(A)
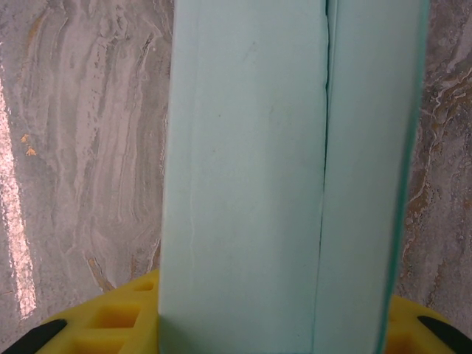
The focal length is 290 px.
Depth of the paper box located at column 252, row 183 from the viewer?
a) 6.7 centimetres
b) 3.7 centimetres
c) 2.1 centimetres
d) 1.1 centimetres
a) 6.7 centimetres
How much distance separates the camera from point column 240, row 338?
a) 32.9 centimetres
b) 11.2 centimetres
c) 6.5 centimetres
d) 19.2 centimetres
c) 6.5 centimetres
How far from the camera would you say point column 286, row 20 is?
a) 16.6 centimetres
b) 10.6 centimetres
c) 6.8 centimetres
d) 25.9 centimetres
c) 6.8 centimetres
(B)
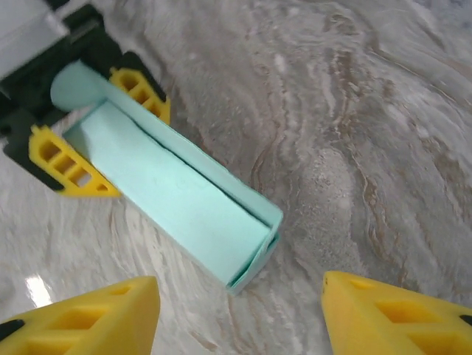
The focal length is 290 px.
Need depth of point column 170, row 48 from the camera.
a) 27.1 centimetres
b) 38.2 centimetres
b) 38.2 centimetres
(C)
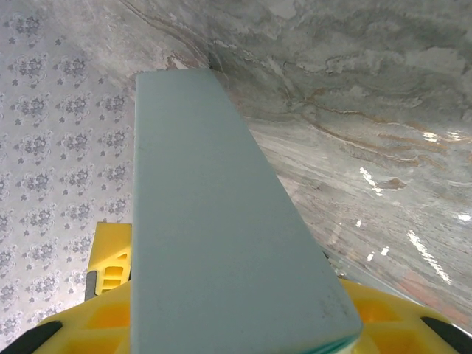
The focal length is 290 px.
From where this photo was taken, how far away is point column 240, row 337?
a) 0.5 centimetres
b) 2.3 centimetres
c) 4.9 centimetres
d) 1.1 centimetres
c) 4.9 centimetres
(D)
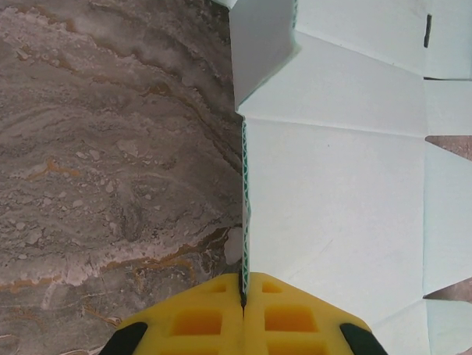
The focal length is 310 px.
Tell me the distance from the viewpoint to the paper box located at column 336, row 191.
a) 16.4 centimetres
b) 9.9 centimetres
a) 16.4 centimetres
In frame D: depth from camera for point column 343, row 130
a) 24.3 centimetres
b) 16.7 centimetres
b) 16.7 centimetres
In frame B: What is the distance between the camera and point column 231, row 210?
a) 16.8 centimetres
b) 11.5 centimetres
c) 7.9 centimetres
a) 16.8 centimetres
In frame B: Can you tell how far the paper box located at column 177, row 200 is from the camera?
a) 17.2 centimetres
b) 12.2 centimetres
a) 17.2 centimetres
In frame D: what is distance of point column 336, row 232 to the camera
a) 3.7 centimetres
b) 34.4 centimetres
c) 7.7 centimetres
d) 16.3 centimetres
d) 16.3 centimetres
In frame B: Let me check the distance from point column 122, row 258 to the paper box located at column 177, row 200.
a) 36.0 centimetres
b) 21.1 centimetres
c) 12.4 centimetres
c) 12.4 centimetres
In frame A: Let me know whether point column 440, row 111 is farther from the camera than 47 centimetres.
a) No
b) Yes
a) No
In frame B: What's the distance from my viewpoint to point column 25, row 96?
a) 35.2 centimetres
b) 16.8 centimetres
b) 16.8 centimetres
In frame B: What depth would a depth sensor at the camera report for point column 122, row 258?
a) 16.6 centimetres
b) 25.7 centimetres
b) 25.7 centimetres
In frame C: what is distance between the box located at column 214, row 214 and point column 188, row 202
0.7 centimetres
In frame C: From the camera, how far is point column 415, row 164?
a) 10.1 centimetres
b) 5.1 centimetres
a) 10.1 centimetres
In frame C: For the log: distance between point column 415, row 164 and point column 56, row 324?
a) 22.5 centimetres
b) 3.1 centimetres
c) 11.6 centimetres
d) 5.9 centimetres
c) 11.6 centimetres
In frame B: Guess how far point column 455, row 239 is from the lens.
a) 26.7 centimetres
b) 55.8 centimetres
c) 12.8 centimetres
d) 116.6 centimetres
a) 26.7 centimetres
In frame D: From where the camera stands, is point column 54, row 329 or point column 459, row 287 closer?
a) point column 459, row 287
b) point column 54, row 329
b) point column 54, row 329
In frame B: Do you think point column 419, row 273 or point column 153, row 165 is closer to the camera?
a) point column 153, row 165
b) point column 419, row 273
a) point column 153, row 165
